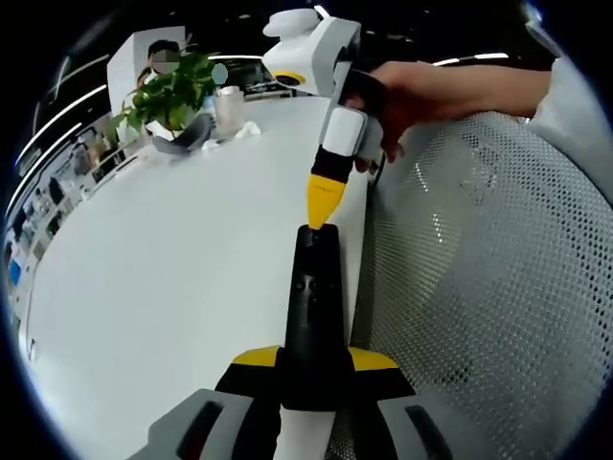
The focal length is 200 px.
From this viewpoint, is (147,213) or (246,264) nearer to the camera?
(246,264)

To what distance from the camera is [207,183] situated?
27.7 cm

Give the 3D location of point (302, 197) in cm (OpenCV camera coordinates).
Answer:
(-1.8, -5.9, 23.7)

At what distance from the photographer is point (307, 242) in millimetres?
155

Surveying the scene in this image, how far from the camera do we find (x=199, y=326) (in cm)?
13.0

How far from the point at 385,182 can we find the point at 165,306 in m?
0.269

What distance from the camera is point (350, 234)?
19.3 cm

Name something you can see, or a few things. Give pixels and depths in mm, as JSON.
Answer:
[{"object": "white table", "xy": [172, 278], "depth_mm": 159}]

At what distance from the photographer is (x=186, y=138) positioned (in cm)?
42.7

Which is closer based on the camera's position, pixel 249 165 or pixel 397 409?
pixel 397 409

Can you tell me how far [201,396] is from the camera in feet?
0.160

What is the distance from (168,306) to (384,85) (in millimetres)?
245

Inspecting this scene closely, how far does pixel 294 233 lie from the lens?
0.196 meters

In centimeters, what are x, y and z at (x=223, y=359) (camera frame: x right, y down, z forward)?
(-6.5, 7.9, 11.4)

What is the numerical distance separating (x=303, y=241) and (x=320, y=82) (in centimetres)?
13.3

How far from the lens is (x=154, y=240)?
0.195 meters

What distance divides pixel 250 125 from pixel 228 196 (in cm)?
30.5
